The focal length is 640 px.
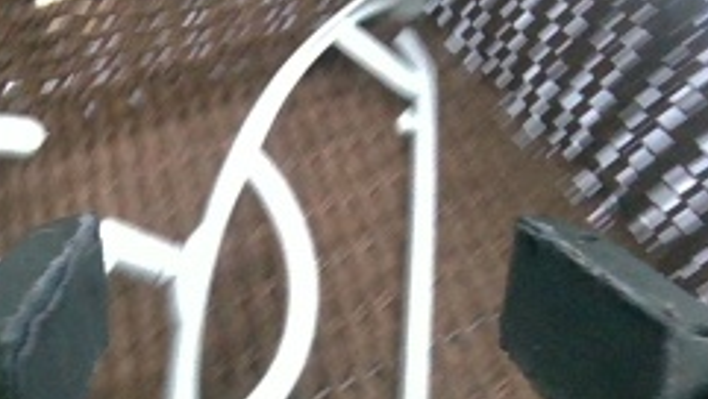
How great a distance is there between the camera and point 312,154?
12.21 inches

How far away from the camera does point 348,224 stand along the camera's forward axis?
0.292 m

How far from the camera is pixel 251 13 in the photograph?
1.060 ft

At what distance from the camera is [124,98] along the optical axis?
313mm

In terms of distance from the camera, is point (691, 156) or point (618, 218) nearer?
point (691, 156)

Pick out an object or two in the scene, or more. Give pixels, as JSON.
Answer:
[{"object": "white hanger", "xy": [295, 218]}]

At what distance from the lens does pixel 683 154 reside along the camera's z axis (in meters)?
0.262

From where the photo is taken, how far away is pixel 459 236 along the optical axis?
29.5 centimetres

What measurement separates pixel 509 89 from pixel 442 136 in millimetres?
42

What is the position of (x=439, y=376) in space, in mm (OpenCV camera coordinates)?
(33, 70, 259)

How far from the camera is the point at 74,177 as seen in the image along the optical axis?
283 millimetres

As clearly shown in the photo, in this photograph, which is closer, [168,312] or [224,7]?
[168,312]

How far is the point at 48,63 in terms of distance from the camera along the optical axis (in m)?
0.282

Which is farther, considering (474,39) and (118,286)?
(474,39)

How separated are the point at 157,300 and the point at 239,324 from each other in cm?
3.6

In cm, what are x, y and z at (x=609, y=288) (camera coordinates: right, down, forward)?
(3.1, 1.1, 8.4)

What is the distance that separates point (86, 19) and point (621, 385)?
10.68 inches

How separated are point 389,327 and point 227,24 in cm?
17.1
